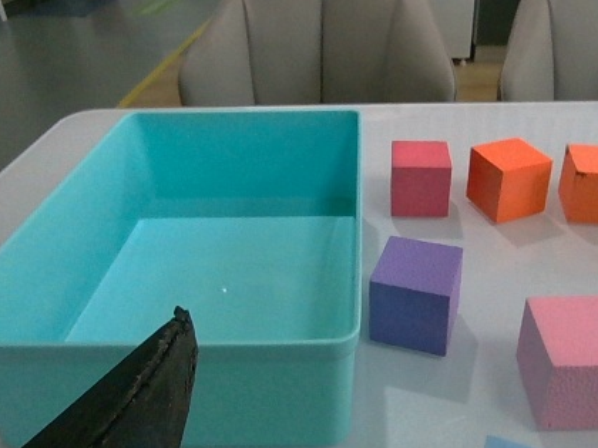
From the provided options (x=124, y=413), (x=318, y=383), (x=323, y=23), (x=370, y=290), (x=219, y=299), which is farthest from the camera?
(x=323, y=23)

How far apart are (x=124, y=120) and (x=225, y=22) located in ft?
1.55

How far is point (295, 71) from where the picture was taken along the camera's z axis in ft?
3.30

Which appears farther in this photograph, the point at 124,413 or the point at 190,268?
the point at 190,268

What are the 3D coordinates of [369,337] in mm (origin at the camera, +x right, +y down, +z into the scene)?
(55, 87, 441)

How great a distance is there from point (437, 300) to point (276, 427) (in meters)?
0.13

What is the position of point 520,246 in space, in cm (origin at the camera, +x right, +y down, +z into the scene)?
(21.1, 2.2, 52.5)

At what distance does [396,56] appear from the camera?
95.3 cm

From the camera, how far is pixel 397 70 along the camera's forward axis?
95.8 cm

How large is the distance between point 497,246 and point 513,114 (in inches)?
13.01

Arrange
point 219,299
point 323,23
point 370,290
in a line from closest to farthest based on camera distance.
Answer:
point 370,290 < point 219,299 < point 323,23

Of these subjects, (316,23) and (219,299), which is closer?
(219,299)

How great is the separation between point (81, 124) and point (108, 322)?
44.4 centimetres

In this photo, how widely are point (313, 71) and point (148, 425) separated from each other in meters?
0.97

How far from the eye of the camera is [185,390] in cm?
10.0

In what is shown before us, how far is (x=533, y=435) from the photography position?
1.186 ft

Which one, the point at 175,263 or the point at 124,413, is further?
the point at 175,263

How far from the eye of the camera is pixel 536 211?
563mm

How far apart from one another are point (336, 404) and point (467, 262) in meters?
0.23

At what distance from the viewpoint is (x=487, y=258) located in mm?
515

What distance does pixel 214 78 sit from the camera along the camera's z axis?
3.151ft

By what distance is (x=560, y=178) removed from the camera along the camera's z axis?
62.8 cm

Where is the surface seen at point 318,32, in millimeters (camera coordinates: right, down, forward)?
(34, -340, 988)
